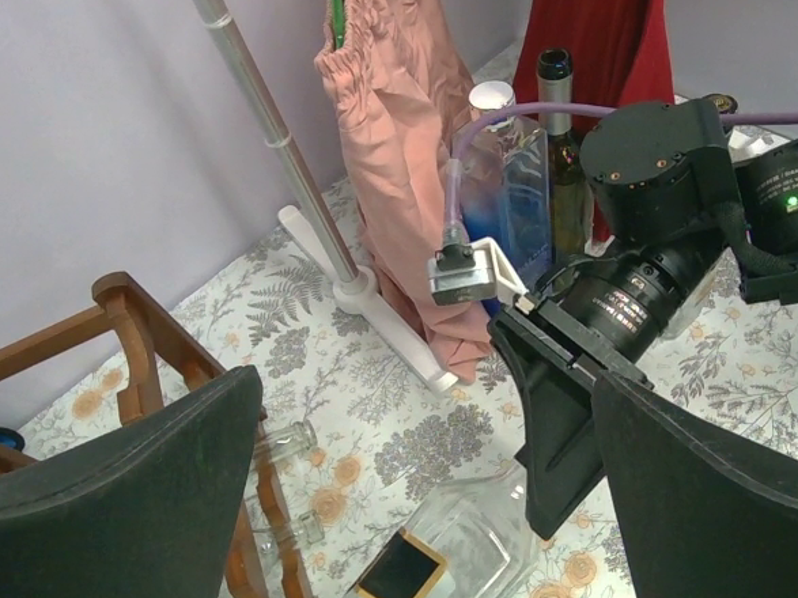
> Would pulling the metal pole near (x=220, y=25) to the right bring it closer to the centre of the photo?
yes
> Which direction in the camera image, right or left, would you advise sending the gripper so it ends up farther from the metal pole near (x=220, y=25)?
right
